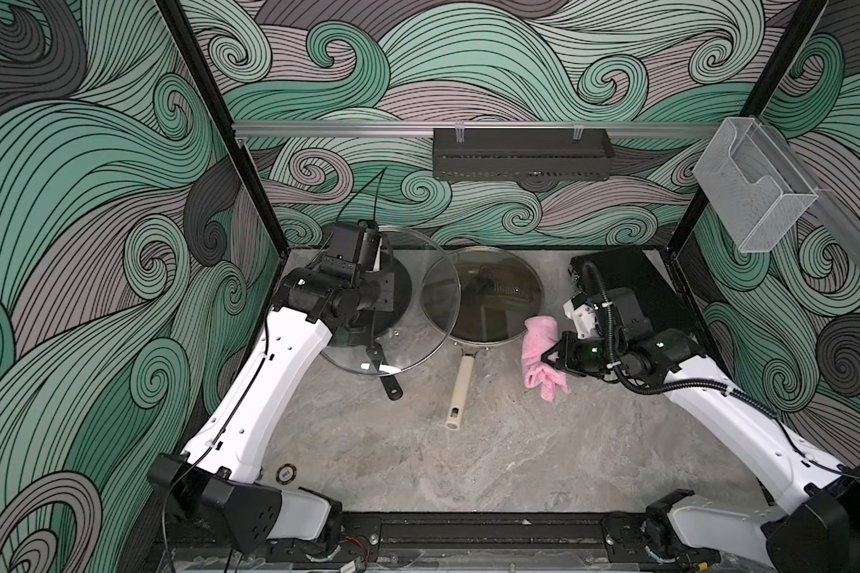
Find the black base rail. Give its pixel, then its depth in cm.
(616, 536), 74.1 cm
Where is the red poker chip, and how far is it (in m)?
(286, 473), 0.826 m
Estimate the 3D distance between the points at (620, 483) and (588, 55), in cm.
87.8
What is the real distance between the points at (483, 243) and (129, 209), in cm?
85.3
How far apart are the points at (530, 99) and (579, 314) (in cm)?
51.3
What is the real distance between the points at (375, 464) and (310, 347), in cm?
47.4
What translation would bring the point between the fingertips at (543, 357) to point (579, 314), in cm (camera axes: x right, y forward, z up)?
5.6, -4.7, 8.8
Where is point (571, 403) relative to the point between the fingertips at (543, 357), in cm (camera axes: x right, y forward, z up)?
8.8, 12.8, -12.5
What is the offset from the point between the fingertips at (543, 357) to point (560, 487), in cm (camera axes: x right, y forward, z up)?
3.7, 1.8, -25.9
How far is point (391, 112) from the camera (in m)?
0.96
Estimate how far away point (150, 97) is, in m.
0.75
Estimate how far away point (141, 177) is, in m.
0.73
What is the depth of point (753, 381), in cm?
94.9
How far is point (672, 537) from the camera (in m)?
0.64
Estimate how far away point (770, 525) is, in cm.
46.6
